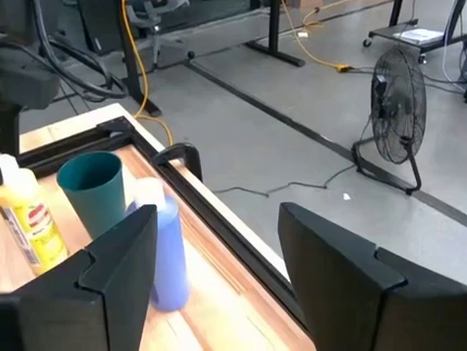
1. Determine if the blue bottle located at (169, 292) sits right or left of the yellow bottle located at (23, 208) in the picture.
Right
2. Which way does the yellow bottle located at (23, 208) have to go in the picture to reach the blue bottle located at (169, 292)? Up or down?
Down
